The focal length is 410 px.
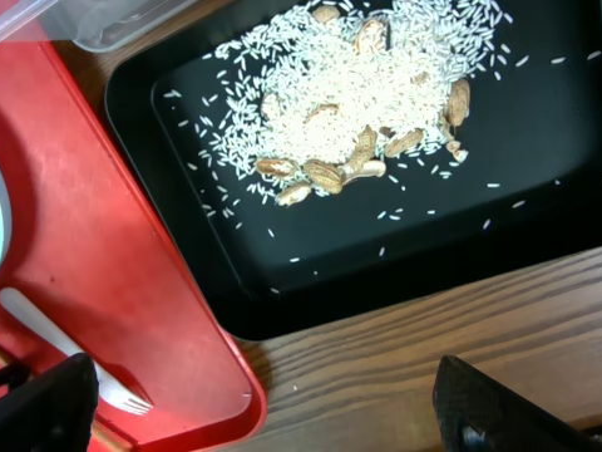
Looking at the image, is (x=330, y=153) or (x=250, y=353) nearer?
(x=330, y=153)

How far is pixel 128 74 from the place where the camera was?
0.219m

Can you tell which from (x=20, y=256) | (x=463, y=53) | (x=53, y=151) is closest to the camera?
(x=463, y=53)

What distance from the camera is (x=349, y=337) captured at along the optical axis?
1.004 ft

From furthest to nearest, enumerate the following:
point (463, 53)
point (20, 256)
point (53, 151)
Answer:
point (20, 256)
point (53, 151)
point (463, 53)

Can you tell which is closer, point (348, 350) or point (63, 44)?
point (63, 44)

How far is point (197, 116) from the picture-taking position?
251mm

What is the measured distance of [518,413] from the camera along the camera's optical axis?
70mm

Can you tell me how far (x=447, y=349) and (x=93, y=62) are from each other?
310 millimetres

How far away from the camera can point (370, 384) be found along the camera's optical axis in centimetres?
32.0

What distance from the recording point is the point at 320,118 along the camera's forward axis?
0.245 meters

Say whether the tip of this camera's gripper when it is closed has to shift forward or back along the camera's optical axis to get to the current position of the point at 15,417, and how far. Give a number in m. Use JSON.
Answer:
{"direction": "back", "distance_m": 0.033}

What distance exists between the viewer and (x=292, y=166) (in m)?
0.257

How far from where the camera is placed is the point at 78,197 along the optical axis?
0.906 feet

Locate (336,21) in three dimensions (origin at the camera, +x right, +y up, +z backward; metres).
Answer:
(0.019, 0.113, -0.227)

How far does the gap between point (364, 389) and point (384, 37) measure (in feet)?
0.821

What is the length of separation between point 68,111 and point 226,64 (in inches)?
4.40

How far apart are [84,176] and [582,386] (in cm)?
38.4

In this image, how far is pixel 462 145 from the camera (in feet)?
0.818

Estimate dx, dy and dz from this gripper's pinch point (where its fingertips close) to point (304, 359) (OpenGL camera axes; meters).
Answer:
(0.011, -0.069, -0.221)

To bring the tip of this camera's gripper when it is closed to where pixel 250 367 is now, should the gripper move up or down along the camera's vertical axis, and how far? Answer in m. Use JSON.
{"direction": "down", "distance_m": 0.074}

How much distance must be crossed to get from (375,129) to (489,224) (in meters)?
0.096

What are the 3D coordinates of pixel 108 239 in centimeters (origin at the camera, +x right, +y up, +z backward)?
(-14.1, -1.0, -28.7)

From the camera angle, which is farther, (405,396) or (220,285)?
(405,396)

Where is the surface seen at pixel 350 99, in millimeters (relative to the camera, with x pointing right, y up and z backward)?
(28, 73, -240)

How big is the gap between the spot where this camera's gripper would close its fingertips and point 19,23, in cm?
15.6

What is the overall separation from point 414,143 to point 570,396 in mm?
224
